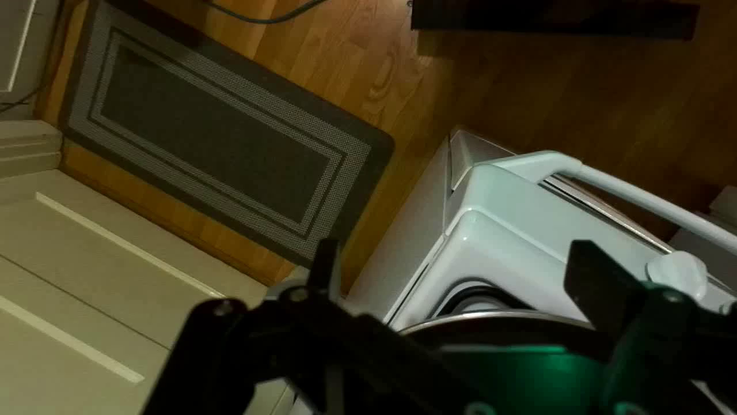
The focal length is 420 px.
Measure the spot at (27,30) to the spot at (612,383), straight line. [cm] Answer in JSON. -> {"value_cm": 166.3}
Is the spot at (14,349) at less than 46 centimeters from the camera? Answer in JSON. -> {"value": false}
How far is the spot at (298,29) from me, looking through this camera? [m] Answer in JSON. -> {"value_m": 1.180}
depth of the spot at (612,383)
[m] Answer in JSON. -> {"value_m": 0.079}
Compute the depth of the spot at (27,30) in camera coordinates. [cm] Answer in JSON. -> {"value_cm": 124.0}
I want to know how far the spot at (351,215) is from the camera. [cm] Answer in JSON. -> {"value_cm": 127.5}
